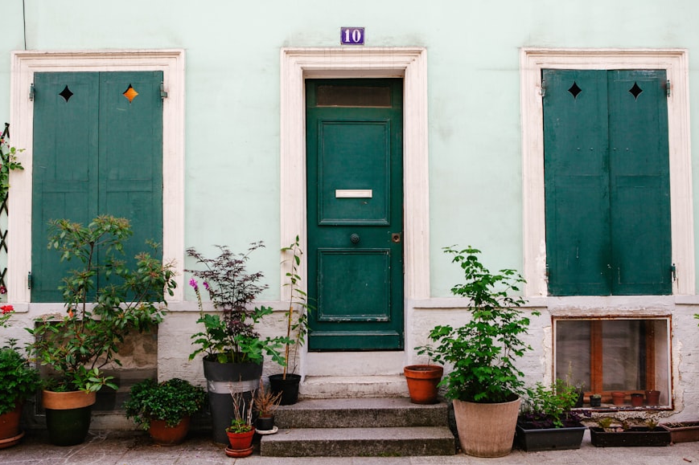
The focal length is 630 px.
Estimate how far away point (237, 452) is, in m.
4.676
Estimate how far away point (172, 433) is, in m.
4.945
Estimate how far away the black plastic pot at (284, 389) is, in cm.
513.3
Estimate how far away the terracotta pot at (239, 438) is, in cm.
468.0
